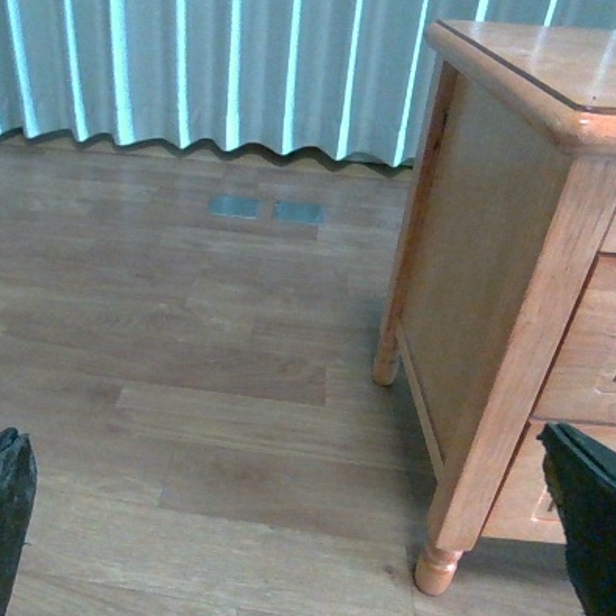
1. from the fingertips, is the wooden nightstand under 40 inches away
Yes.
